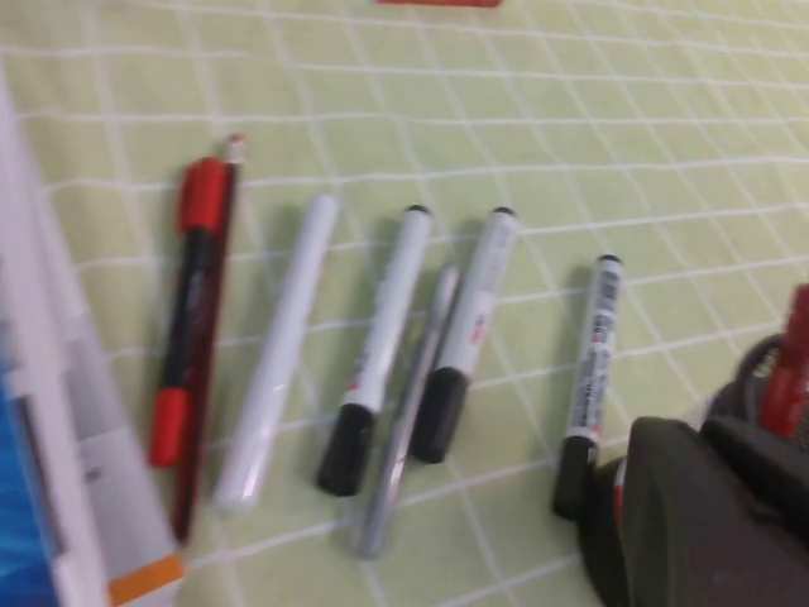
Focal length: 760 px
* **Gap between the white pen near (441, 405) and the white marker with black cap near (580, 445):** 4.3 cm
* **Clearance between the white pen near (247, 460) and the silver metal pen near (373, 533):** 3.8 cm
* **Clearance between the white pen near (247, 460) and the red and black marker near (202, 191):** 1.5 cm
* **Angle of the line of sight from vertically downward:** 41°
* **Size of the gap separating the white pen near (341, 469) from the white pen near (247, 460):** 1.7 cm
